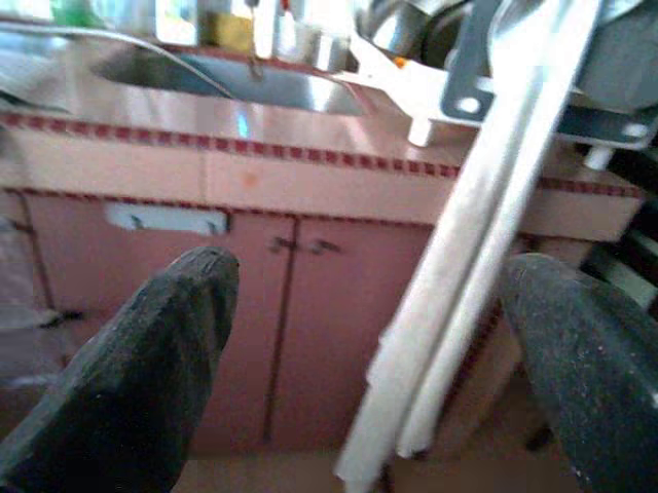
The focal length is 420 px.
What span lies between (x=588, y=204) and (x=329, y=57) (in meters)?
0.573

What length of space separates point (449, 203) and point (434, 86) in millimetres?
131

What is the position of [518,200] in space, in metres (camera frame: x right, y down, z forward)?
(0.205, -0.042, 0.435)

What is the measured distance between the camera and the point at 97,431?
53 mm

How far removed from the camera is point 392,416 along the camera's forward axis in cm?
66.1

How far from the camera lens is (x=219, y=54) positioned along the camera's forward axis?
83.3 centimetres

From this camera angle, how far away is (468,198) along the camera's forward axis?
0.453 m

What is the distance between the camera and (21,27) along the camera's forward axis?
0.751 meters

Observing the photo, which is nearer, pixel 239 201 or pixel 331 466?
pixel 239 201

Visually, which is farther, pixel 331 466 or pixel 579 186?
pixel 331 466

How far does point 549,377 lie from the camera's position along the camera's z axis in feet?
0.264

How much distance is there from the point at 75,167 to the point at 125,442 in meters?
0.438

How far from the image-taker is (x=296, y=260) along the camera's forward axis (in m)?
0.587

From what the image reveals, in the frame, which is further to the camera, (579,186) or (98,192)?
(579,186)

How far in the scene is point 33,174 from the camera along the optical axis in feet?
1.370

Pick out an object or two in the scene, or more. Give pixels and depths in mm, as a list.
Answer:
- pink cabinet doors (273,309): 641 mm
- sink (236,82): 850 mm

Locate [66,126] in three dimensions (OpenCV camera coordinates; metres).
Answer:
(-0.254, -0.112, 0.404)

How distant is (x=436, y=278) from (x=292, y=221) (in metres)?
0.199
